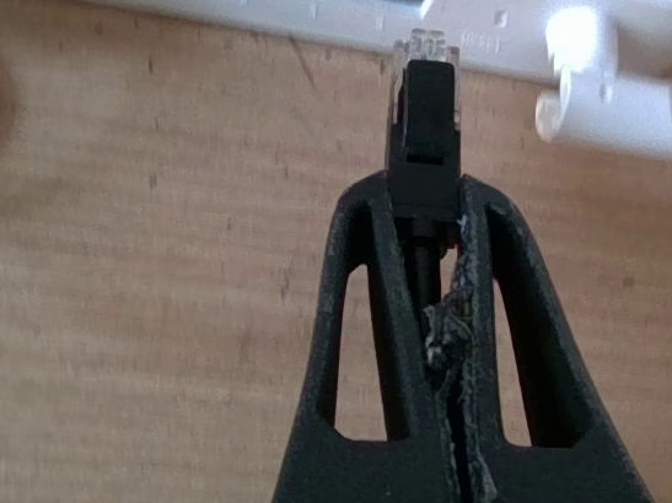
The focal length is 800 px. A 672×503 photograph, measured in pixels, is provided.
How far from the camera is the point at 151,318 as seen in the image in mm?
150

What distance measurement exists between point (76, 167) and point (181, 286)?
31 millimetres

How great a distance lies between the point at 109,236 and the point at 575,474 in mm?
102

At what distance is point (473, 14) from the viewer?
16.1 centimetres

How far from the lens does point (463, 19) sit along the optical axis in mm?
163

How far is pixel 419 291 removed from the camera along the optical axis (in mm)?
111

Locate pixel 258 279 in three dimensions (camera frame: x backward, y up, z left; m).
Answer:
(-0.156, -0.005, 0.015)

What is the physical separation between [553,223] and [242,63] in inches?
2.99

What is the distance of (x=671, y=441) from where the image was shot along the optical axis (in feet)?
0.543

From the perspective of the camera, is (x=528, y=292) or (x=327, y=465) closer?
(x=327, y=465)

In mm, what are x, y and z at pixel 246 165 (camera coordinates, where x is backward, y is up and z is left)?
(-162, 18, 18)

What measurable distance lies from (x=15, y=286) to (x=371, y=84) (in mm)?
84

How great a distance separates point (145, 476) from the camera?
141mm

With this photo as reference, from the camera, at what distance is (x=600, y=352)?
16.8 centimetres

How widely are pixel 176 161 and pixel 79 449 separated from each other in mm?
58

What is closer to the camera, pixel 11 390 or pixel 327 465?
pixel 327 465

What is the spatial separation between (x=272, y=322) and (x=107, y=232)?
3.6cm

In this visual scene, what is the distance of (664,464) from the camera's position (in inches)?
6.44

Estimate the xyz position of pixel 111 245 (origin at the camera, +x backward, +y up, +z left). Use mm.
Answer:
(-152, 1, 43)

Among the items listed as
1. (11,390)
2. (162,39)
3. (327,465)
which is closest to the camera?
(327,465)

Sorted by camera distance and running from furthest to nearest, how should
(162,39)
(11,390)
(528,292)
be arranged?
1. (162,39)
2. (11,390)
3. (528,292)

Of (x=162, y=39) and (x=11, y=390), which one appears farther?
(x=162, y=39)

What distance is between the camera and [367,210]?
0.114 meters
